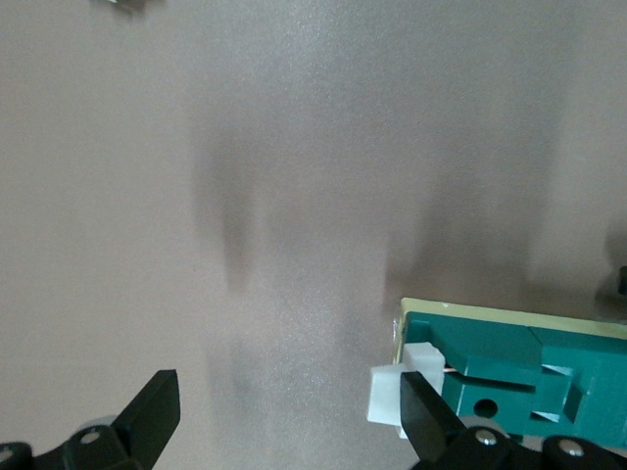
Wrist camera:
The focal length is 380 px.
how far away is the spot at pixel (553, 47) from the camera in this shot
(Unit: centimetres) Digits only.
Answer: 15.2
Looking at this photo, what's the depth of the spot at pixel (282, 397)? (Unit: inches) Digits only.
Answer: 8.0
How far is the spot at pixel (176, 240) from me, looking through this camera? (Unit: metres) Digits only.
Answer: 0.191
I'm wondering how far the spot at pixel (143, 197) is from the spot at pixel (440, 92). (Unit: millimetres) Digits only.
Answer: 148
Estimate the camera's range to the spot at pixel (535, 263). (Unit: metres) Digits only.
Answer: 0.173
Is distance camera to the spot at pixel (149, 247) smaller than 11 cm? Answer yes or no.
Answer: no
